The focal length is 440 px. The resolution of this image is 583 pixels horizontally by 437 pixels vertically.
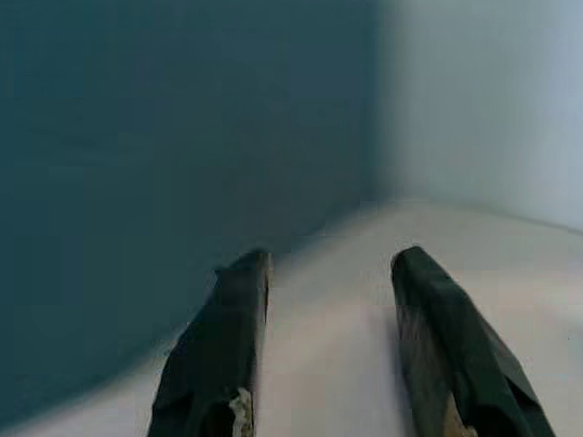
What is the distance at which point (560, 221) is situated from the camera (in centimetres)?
78.4

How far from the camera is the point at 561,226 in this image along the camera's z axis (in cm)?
78.8

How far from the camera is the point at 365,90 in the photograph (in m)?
0.766

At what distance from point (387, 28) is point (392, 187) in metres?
0.286

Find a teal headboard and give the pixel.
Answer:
[107,174]

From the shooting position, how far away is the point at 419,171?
895mm

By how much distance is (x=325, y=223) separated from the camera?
2.467 ft

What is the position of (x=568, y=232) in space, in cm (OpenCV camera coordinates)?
(49.4, 2.4, 78.4)

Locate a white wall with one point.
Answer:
(519, 90)

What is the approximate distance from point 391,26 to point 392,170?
0.257 m

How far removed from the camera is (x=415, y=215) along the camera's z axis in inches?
33.25

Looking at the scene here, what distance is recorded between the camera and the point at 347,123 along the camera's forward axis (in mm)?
754

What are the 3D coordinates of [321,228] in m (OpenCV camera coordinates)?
(0.051, 0.017, 0.748)

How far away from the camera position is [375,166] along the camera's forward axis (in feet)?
2.644
